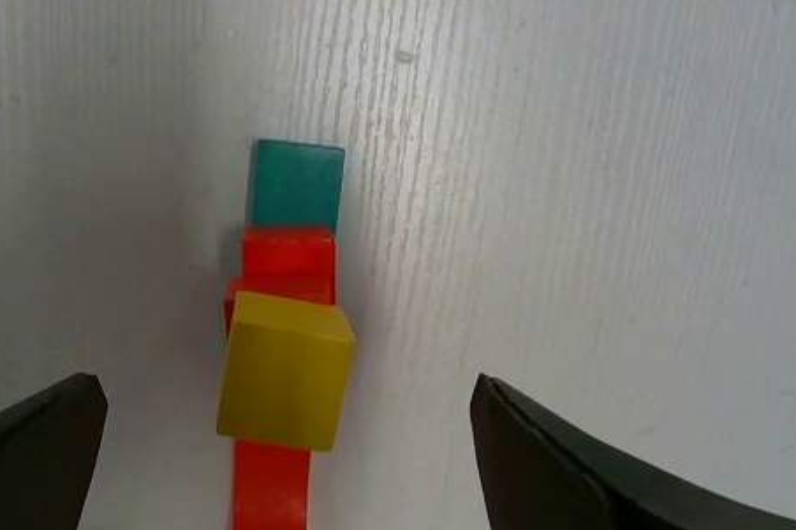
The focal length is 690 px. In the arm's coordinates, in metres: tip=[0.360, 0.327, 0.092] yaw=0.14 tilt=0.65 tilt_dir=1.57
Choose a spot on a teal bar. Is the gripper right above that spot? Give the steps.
Teal bar: pixel (296, 182)
Where the gripper would land: (286, 391)
Error right in the image ≈ 0.007 m
Error up in the image ≈ 0.040 m
Image right, in the arm's axes = (cos(yaw), sin(yaw)) = (cos(0.14), sin(0.14)) = (0.990, 0.140)
Image up, in the arm's axes = (-sin(yaw), cos(yaw)) = (-0.140, 0.990)
Move = error right × image right + error up × image up = 0.007 × (0.990, 0.140) + 0.040 × (-0.140, 0.990) = (0.001, 0.041) m
Target = tip + move = (0.360, 0.327) + (0.001, 0.041) = (0.361, 0.368) m
Distance to move = √(0.001² + 0.041²) = 0.041 m
Lined up (within 0.02 m)? 0.041 ≥ 0.02, so no
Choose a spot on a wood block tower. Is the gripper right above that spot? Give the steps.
Wood block tower: pixel (282, 393)
Where the gripper would land: (286, 391)
Error right in the image ≈ -0.002 m
Error up in the image ≈ 0.002 m
Image right, in the arm's axes = (cos(yaw), sin(yaw)) = (cos(0.14), sin(0.14)) = (0.990, 0.140)
Image up, in the arm's axes = (-sin(yaw), cos(yaw)) = (-0.140, 0.990)
Move = error right × image right + error up × image up = -0.002 × (0.990, 0.140) + 0.002 × (-0.140, 0.990) = (-0.002, 0.002) m
Target = tip + move = (0.360, 0.327) + (-0.002, 0.002) = (0.358, 0.329) m
Distance to move = √((-0.002)² + 0.002²) = 0.003 m
Lined up (within 0.02 m)? 0.003 < 0.02, so yes
